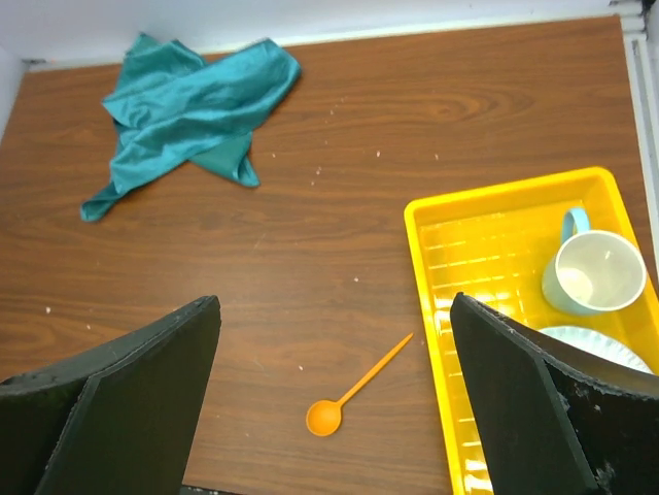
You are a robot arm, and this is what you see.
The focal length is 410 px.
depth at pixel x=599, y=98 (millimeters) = 568
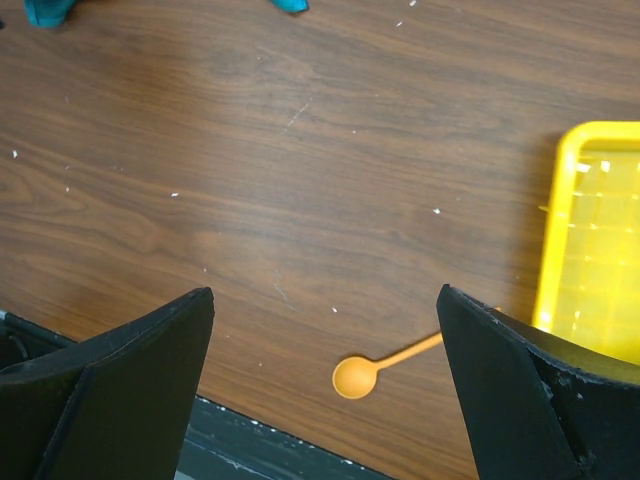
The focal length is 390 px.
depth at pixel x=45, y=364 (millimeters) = 77
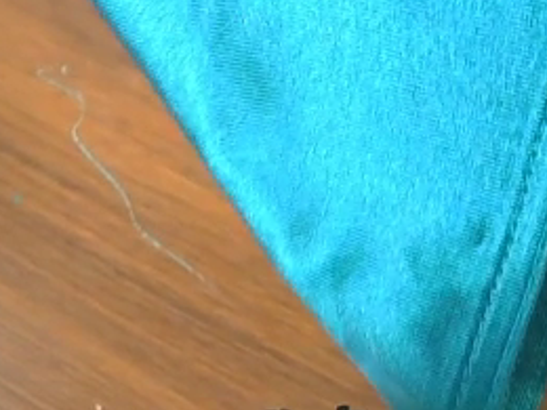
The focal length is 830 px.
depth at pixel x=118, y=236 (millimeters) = 197
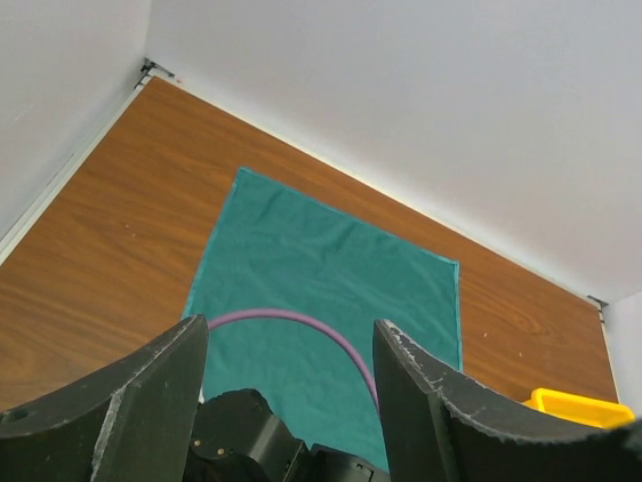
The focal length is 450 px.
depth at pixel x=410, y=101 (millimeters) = 790
